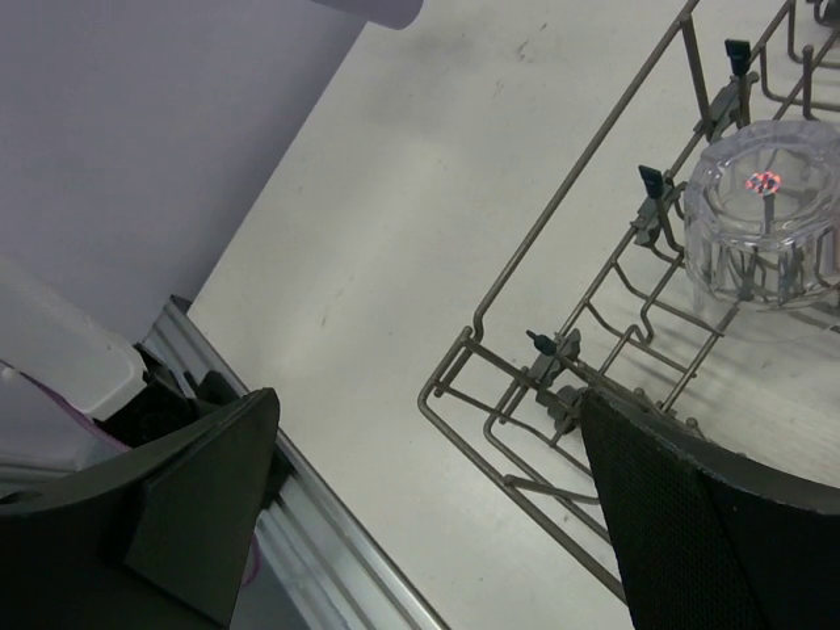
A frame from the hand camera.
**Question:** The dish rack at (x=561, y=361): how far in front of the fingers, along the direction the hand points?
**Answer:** 9.1 centimetres.

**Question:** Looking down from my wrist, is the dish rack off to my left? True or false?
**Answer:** false

